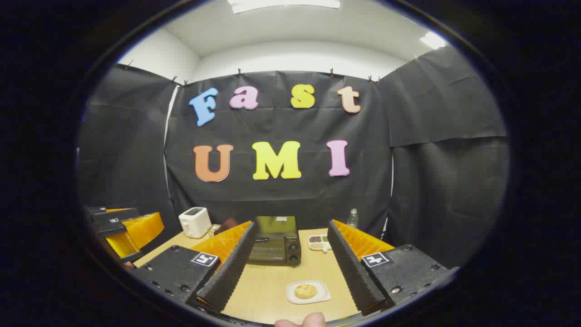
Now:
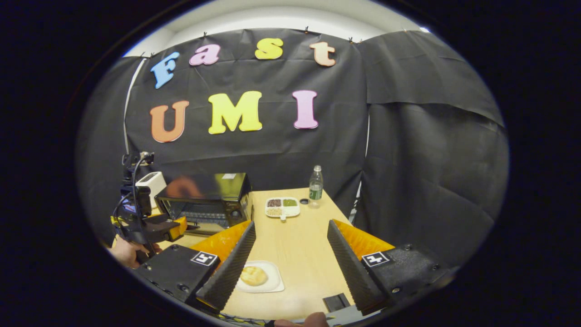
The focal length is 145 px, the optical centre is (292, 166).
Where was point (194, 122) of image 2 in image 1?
[239, 167]
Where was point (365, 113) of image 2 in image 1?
[389, 156]
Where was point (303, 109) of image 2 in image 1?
[337, 158]
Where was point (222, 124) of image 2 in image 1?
[265, 171]
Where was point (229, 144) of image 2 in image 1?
[272, 189]
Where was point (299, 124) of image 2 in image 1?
[333, 172]
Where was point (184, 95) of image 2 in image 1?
[228, 138]
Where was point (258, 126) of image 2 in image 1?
[298, 174]
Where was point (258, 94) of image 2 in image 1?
[297, 144]
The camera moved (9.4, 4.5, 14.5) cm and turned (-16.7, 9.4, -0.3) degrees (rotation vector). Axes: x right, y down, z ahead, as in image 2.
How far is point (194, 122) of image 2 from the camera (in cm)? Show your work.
Match in image 1: (239, 167)
Lens distortion: too large to triangulate
Depth by eye ≈ 74.2 cm
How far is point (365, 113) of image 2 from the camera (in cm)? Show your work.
Match in image 1: (389, 156)
Lens distortion: too large to triangulate
Depth by eye ≈ 87.6 cm
